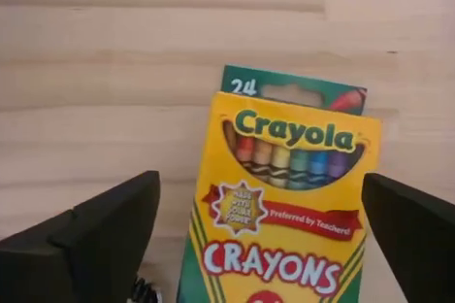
How far apart sideways are the gripper tips and the crayon box at pixel (x=275, y=250), and in what direction, in m? Number only. Use signs: + is right.
Answer:
0.004
Using the camera on the wrist, should the hand be nudged up or down to point right at the crayon box at pixel (x=275, y=250)?
Answer:
down
